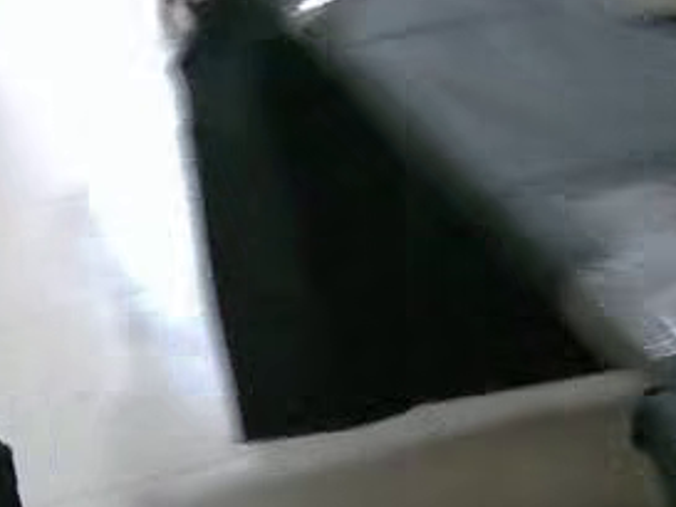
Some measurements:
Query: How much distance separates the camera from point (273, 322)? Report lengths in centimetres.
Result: 103.6 centimetres
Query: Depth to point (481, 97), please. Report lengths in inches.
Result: 19.2 inches
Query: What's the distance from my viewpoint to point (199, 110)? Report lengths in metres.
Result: 0.944 metres
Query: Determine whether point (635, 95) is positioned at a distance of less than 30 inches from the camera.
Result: Yes
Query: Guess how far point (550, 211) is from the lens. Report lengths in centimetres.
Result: 37.9 centimetres
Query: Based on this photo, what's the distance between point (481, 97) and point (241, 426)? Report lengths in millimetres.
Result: 680 millimetres
